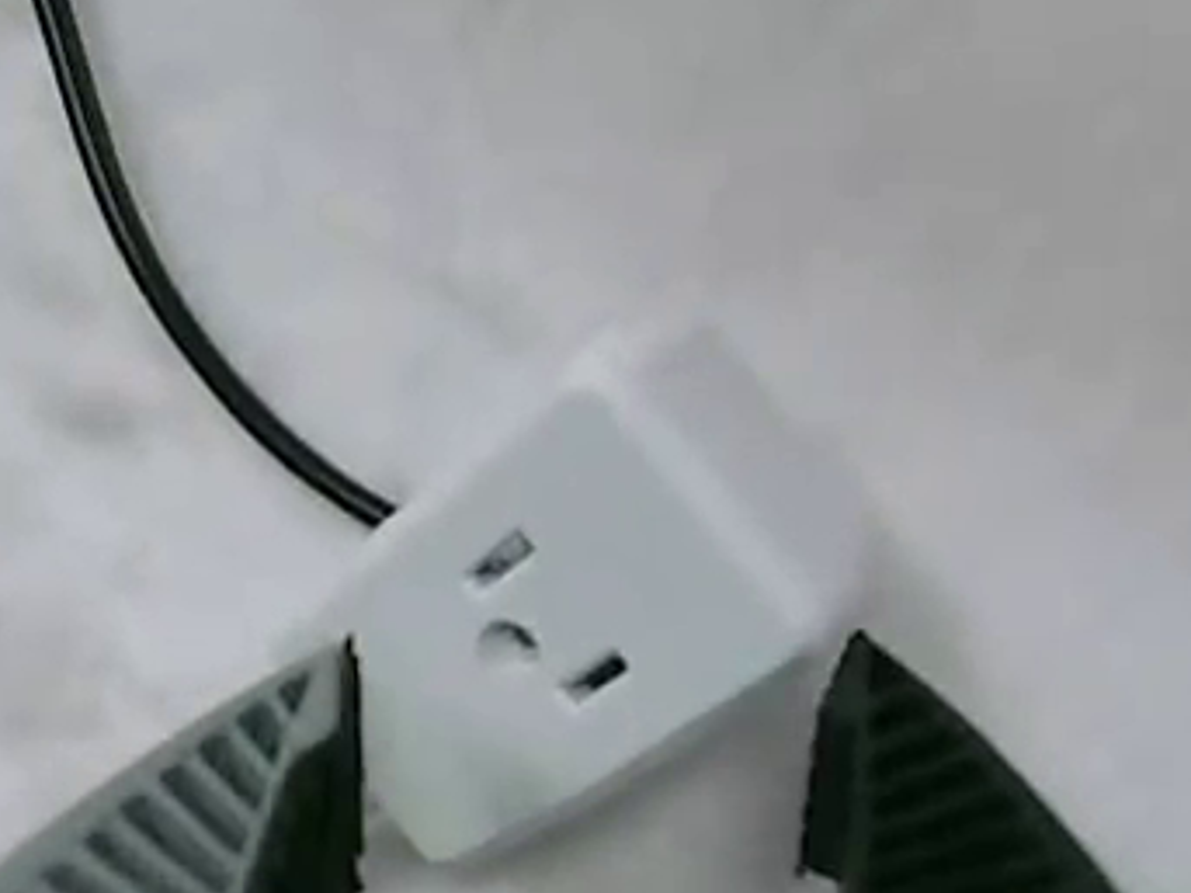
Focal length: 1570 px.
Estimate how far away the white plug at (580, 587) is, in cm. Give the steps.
Actual span ≈ 2.8 cm
Edge pixels: (491, 453), (684, 742)
Span in the image = √((684 - 491)² + (742 - 453)²) = 348 px
Distance from the camera = focal length × actual span / span in the image = 1570 × 2.8 / 348 = 12.6 cm
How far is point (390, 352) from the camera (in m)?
0.15
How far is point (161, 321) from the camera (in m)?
0.16
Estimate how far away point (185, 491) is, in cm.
16.1
